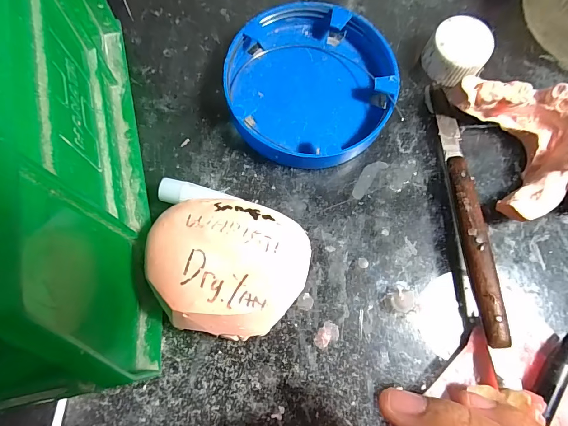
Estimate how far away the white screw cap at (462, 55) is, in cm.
16.8
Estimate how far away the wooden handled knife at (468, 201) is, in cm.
15.5
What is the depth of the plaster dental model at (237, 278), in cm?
13.9
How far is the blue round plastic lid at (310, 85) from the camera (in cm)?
16.4
